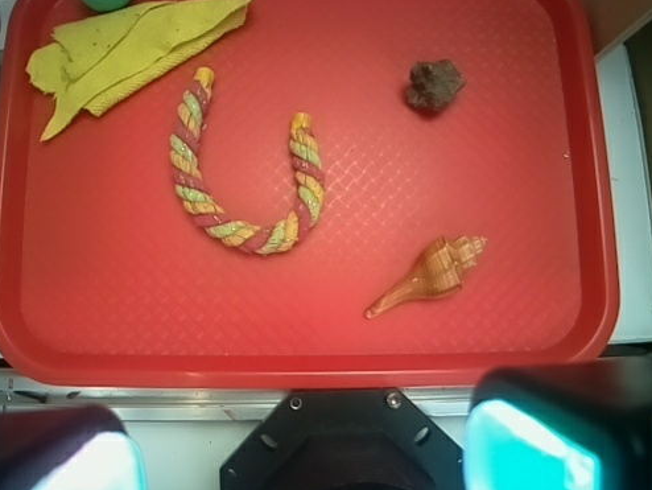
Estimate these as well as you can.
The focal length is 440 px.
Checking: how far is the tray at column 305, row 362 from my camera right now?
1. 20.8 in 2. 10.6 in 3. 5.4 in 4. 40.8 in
2.
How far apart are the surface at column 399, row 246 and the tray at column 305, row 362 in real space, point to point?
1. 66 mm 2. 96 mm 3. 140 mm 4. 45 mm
2.
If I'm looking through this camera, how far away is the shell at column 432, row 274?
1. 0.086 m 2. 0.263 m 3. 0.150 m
2.
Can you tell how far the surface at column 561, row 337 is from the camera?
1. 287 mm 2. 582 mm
1.
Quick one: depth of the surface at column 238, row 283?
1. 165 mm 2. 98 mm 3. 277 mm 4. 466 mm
3.
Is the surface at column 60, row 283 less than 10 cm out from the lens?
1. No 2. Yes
1.
